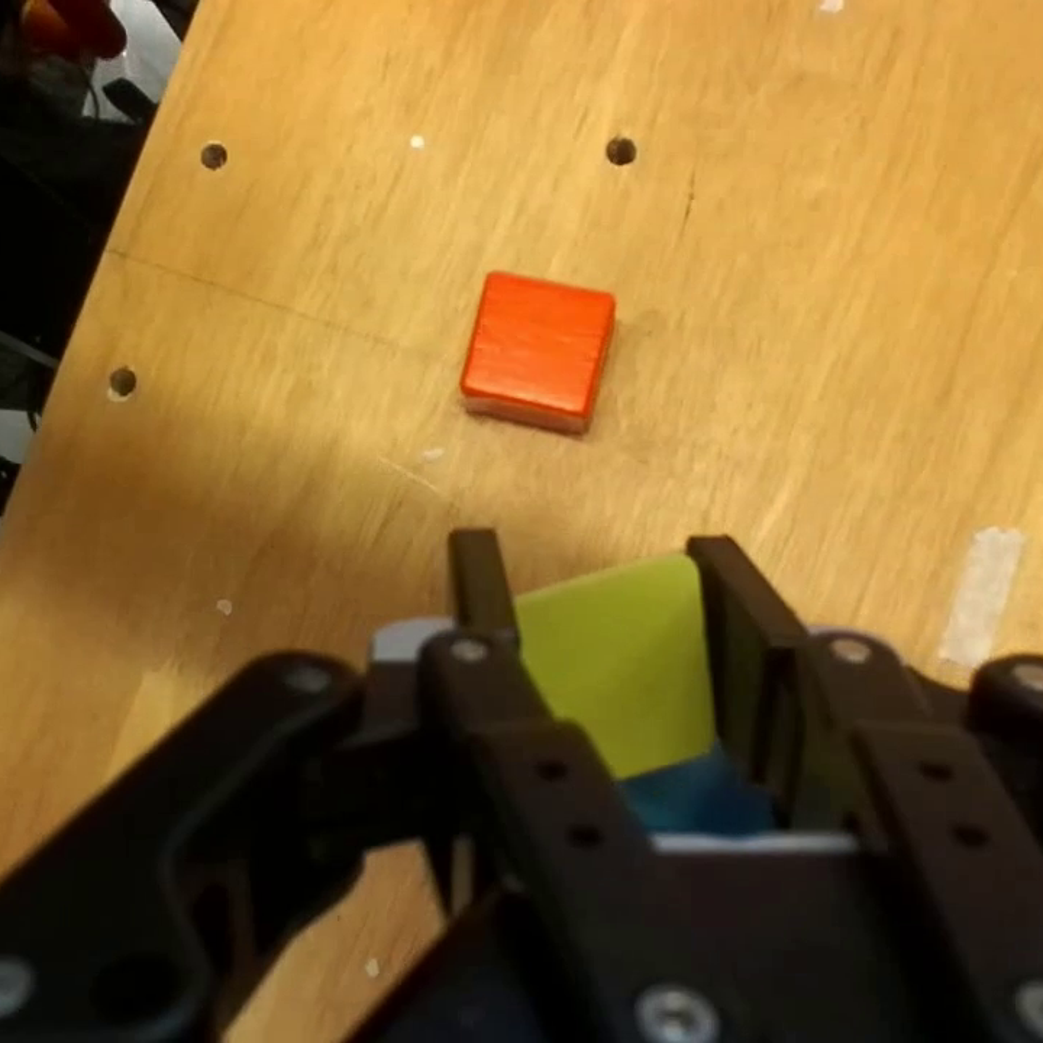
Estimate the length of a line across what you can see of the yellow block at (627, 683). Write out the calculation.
Real span ~ 3.0 cm
Edges: (599, 570), (649, 770)
Apparent span = sqrt((649 - 599)**2 + (770 - 570)**2) = 206 px
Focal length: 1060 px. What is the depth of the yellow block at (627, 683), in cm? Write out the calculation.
Depth = focal length * real span / apparent span = 1060 * 3.0 / 206 = 15.4 cm
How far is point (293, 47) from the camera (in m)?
0.351
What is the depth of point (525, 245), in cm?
32.9
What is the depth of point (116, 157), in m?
1.223
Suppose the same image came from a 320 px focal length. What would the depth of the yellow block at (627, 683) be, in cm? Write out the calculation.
Depth = focal length * real span / apparent span = 320 * 3.0 / 206 = 4.7 cm
